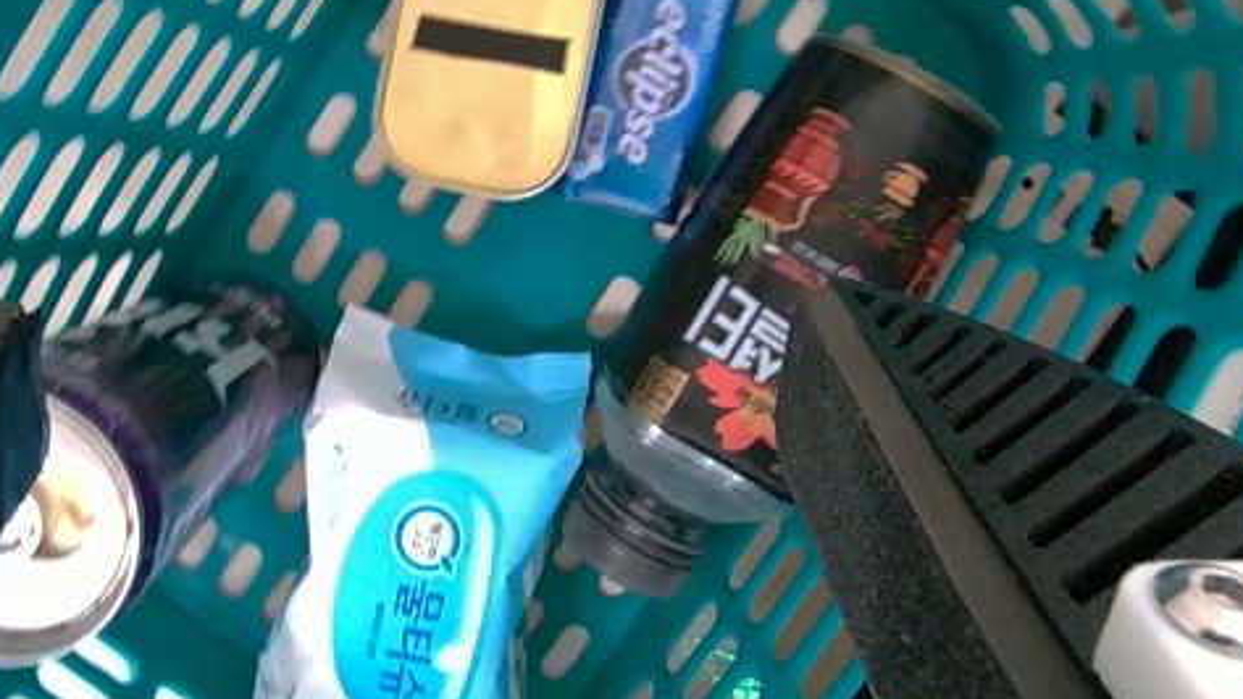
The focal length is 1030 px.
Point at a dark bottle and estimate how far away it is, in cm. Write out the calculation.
Position in the image: (797, 266)
Edges: (600, 577), (921, 68)
Size in pixels = √((921 - 600)² + (577 - 68)²) = 602 px
Physical size ≈ 16.4 cm
Distance = focal length × physical size / size in pixels = 1030 × 16.4 / 602 = 28.1 cm
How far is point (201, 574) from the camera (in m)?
0.350
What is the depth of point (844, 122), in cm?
26.7
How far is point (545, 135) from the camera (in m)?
0.282
